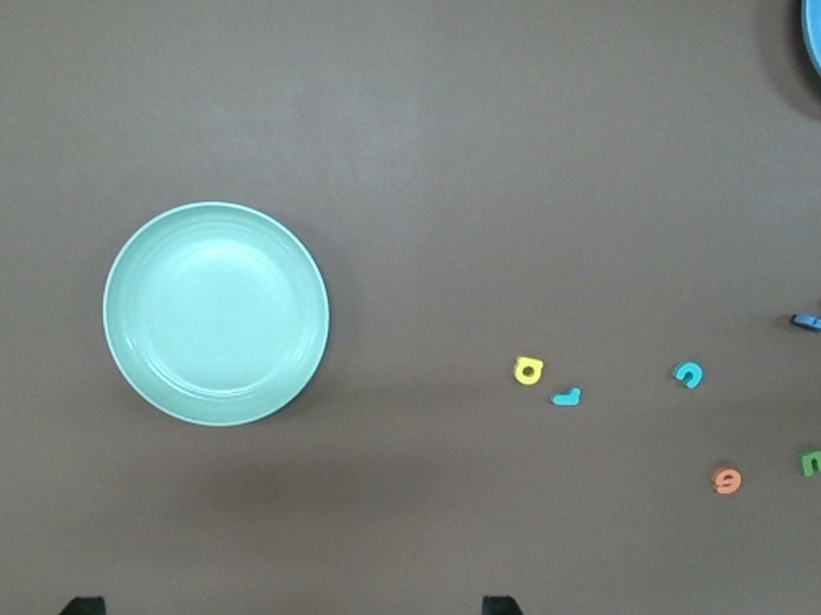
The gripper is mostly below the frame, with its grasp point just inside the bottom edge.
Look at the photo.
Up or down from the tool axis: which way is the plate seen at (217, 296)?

up

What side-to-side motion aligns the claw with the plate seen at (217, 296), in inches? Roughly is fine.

left: 4in

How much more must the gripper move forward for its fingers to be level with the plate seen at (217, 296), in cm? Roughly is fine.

about 42cm

